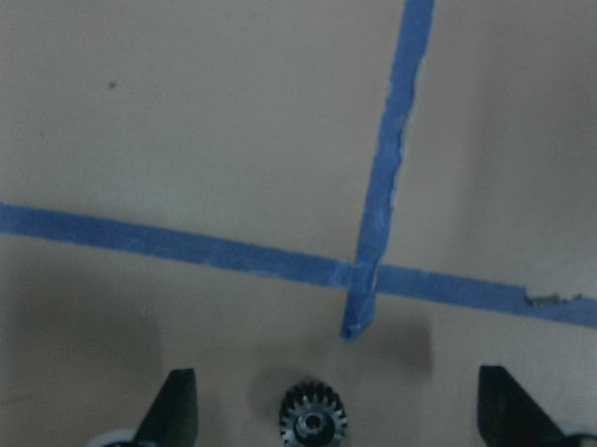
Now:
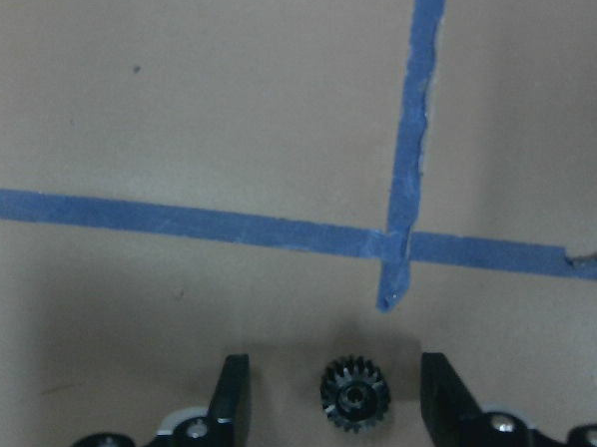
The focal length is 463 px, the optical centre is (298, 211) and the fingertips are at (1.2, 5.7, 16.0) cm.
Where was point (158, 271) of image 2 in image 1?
[123, 289]
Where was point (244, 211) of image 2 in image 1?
[213, 234]
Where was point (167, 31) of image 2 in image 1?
[146, 49]
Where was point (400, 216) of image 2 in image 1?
[369, 248]
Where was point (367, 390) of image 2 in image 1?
[326, 418]
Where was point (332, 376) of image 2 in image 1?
[292, 402]
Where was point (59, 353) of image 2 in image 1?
[16, 365]
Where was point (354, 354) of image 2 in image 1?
[315, 381]
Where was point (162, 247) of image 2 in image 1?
[128, 266]
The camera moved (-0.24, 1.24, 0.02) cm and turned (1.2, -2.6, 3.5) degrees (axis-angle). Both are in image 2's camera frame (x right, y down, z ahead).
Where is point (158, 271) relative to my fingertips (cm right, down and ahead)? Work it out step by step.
Same point in image 1: (123, 289)
Lens distortion: small
Without the rotation = (123, 289) rotated by (-1.2, 2.6, -3.5) degrees = (151, 307)
Shift in y = 307 - 271 = 36 px
Pixels from centre = 307 - 211 = 96 px
Depth = (focal length * move down - pixels from centre * move ahead) / shift = (463 * 1.24 - 96 * 0.02) / 36 = (574.12 - 1.92) / 36 = 572.2 / 36 = 15.9 cm
Right of the camera = (x - centre x) * depth / focal length = (158 - 298) * 15.9 / 463 = -4.8 cm
Down from the camera = (y - centre y) * depth / focal length = (271 - 211) * 15.9 / 463 = 2.1 cm
From the fingertips = (right, down, depth) - fingertips = (-4.8, 2.1, 15.9) - (1.2, 5.7, 16.0) = (-6.0, -3.6, -0.1) cm
Between the fingers? no
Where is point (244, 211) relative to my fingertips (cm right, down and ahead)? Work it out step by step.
Same point in image 1: (213, 234)
Lens distortion: small
Without the rotation = (213, 234) rotated by (-1.2, 2.6, -3.5) degrees = (236, 248)
Shift in y = 248 - 211 = 37 px
Pixels from centre = 248 - 211 = 37 px
Depth = (focal length * move down - pixels from centre * move ahead) / shift = (463 * 1.24 - 37 * 0.02) / 37 = (574.12 - 0.74) / 37 = 573.38 / 37 = 15.5 cm
Right of the camera = (x - centre x) * depth / focal length = (244 - 298) * 15.5 / 463 = -1.8 cm
Down from the camera = (y - centre y) * depth / focal length = (211 - 211) * 15.5 / 463 = 0.0 cm
From the fingertips = (right, down, depth) - fingertips = (-1.8, 0.0, 15.5) - (1.2, 5.7, 16.0) = (-3.0, -5.7, -0.5) cm
Between the fingers? no
